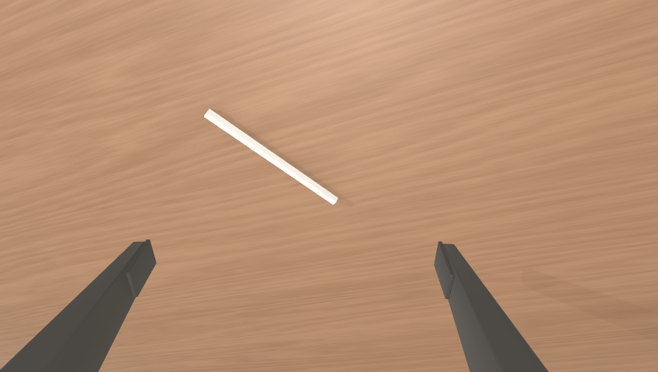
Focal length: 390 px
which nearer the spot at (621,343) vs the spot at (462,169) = spot at (462,169)
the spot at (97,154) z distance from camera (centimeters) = 17.6
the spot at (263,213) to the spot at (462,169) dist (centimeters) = 9.3
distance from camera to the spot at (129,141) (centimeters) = 16.9
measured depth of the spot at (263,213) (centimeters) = 19.0
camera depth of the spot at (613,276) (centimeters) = 19.6
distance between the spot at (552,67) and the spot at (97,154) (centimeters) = 18.6
